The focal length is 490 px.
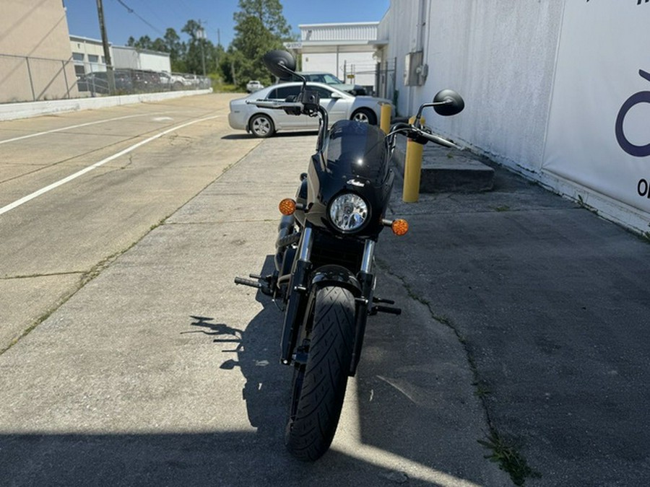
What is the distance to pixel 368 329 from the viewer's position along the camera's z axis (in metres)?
3.46

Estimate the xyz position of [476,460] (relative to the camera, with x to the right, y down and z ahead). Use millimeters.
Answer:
(705, 1013, 2297)

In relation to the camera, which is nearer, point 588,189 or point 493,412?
point 493,412

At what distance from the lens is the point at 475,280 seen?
424 centimetres

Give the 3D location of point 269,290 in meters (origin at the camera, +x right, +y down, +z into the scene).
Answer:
(-0.35, 0.29, 3.09)

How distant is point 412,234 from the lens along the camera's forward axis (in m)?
5.48

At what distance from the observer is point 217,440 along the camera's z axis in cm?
243

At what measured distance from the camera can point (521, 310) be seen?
12.1ft

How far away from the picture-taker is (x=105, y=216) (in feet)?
20.7

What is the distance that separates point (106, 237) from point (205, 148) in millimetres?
7317

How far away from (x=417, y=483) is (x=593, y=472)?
80 cm

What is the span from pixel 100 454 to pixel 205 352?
0.97m

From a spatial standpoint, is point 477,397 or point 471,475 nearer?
point 471,475

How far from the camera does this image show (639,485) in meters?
2.14

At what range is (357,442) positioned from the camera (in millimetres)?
2420

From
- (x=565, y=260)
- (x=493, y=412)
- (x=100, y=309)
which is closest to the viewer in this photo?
(x=493, y=412)

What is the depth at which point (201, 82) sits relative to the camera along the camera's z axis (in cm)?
5316

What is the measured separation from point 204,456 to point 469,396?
1448mm

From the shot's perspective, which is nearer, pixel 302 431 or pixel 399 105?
pixel 302 431

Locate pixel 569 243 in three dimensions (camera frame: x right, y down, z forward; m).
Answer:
(2.51, 0.00, 5.05)

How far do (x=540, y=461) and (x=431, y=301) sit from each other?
1.69 metres

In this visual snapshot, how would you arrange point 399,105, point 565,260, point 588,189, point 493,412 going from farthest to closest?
point 399,105 > point 588,189 > point 565,260 > point 493,412

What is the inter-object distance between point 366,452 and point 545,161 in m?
6.15
